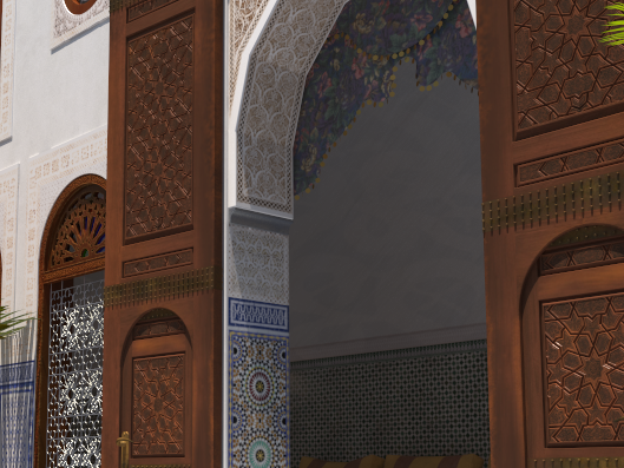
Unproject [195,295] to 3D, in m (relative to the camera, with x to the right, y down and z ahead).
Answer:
(-0.39, 0.21, 3.42)

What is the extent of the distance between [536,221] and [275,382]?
130 centimetres

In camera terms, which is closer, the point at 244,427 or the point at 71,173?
the point at 244,427

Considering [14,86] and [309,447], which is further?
[309,447]

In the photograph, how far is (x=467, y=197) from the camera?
225 inches

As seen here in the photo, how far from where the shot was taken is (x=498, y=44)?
267 cm

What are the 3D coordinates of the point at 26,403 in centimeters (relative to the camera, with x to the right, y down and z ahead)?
(-119, 71, 426)

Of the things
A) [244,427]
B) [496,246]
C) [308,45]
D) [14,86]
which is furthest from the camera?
[14,86]

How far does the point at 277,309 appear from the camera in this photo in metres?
3.55

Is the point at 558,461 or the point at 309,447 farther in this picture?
the point at 309,447

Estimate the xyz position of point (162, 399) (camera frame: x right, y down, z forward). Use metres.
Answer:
(-0.51, 0.56, 3.47)

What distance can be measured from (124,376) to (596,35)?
2.00 metres

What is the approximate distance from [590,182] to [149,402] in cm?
177

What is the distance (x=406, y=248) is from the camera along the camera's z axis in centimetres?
597

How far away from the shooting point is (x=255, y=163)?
11.6ft

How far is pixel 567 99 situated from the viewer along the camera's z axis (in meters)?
2.50

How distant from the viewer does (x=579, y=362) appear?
2.37m

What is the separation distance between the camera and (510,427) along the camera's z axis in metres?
2.46

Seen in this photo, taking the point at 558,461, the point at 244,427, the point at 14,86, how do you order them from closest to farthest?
the point at 558,461 → the point at 244,427 → the point at 14,86

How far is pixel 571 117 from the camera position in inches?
97.7

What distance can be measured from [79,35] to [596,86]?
256 cm

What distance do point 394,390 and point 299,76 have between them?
2.68 meters

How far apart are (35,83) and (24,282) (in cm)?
88
